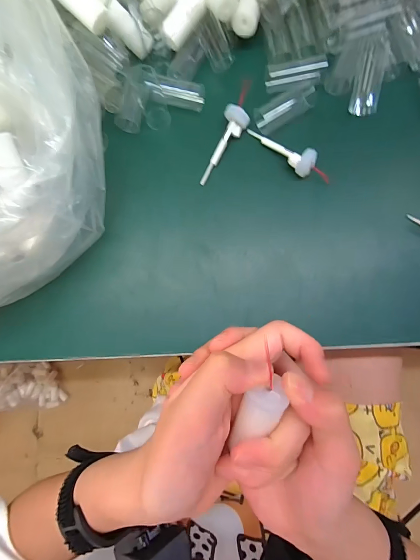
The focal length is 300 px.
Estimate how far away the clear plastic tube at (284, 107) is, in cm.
25.7
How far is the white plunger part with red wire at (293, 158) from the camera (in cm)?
24.6
